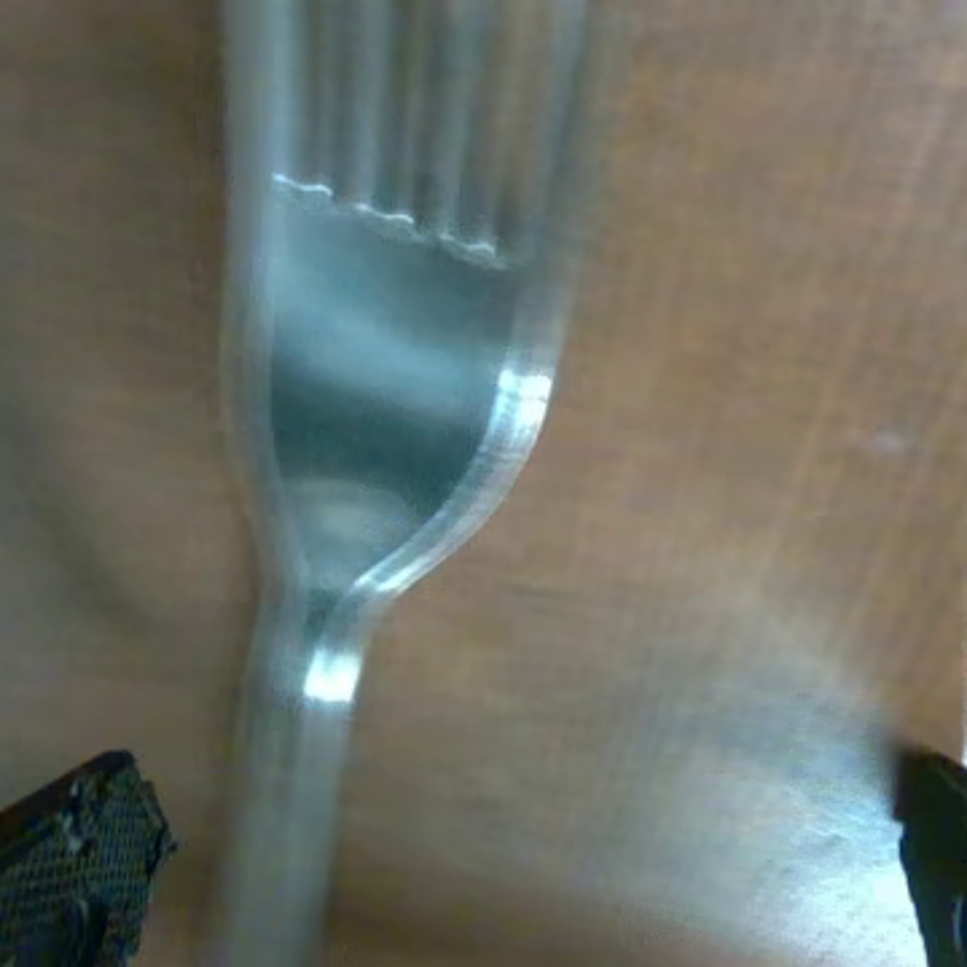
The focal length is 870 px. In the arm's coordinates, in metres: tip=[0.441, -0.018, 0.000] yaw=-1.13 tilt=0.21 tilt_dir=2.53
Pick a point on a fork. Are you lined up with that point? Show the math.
Fork: pixel (409, 124)
Spot straight below the gripper: (536, 739)
Gap right in the picture ≈ -0.011 m
Gap up in the picture ≈ 0.068 m
Picture right, in the arm's axes = (cos(yaw), sin(yaw)) = (cos(-1.13), sin(-1.13)) = (0.427, -0.904)
Picture up, in the arm's axes = (-sin(yaw), cos(yaw)) = (0.904, 0.427)
Move = gap right × picture right + gap up × picture up = -0.011 × (0.427, -0.904) + 0.068 × (0.904, 0.427) = (0.057, 0.039) m
New position = tip + move = (0.441, -0.018) + (0.057, 0.039) = (0.498, 0.021) m
Length of the move = √(0.057² + 0.039²) = 0.069 m
Lined up (within 0.02 m)? 0.069 ≥ 0.02, so no
